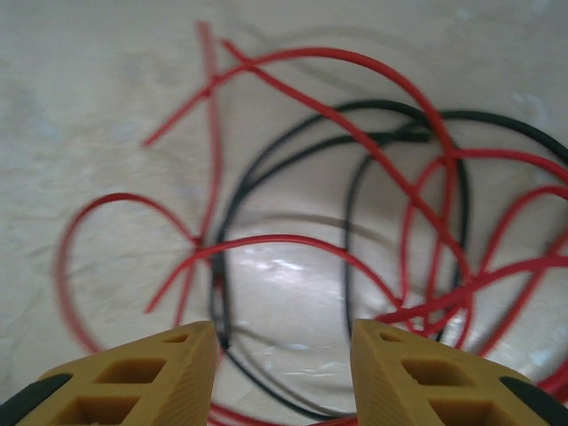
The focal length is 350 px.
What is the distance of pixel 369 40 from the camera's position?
126 millimetres

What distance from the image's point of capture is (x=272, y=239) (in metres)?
0.153

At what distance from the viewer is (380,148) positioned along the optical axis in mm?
131

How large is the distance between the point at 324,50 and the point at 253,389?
16.1 cm

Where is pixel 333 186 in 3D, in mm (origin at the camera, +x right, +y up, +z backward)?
(21, 10, -142)

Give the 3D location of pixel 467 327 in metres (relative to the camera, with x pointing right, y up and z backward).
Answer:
(0.072, -0.045, -0.134)

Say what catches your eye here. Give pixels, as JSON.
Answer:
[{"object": "cables", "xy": [356, 222]}]

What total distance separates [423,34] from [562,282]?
0.100 meters

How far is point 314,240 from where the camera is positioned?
0.148 m

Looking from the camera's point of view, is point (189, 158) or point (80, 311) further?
point (80, 311)

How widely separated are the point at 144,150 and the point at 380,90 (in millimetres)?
111

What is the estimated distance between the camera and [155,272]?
182 millimetres

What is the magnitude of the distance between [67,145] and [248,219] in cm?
10.8

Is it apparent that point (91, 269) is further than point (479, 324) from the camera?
Yes

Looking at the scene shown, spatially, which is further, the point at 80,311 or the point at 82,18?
the point at 80,311

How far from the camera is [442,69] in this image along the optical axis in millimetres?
120

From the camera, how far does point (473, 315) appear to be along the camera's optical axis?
0.437ft

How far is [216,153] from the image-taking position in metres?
0.155
